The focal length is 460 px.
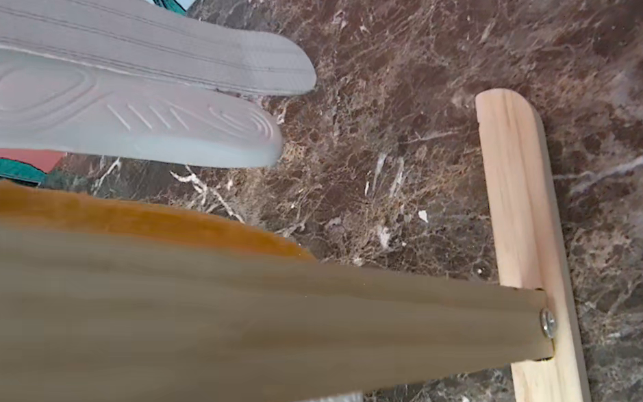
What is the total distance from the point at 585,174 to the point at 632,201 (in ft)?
0.077

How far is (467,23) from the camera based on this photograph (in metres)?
0.265

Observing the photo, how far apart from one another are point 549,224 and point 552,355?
0.176 feet

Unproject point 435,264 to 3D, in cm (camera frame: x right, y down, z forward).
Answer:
(6.5, 3.4, 25.2)

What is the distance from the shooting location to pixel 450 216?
251 millimetres

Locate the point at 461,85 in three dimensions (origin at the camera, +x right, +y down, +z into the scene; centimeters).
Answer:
(8.2, -6.2, 26.0)

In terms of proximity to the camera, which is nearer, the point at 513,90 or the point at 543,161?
the point at 543,161

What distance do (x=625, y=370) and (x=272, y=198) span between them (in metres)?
0.267

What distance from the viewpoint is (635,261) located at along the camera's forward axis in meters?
0.179

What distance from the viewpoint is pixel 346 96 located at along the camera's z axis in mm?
331

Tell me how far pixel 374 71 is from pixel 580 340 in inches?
8.00

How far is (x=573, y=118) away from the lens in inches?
8.24

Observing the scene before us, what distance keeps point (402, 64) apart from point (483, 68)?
6.1 cm

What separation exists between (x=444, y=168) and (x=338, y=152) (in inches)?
3.55

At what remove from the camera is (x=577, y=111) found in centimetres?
20.8

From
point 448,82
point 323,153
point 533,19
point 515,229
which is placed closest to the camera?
point 515,229

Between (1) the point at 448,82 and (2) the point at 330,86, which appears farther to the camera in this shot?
(2) the point at 330,86

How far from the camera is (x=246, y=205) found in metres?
0.398

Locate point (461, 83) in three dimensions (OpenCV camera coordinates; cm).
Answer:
(8.3, -6.4, 26.0)

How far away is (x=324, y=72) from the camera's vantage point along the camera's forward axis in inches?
13.87

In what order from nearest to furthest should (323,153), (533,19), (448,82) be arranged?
(533,19) → (448,82) → (323,153)

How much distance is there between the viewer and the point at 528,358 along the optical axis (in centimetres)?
16.4
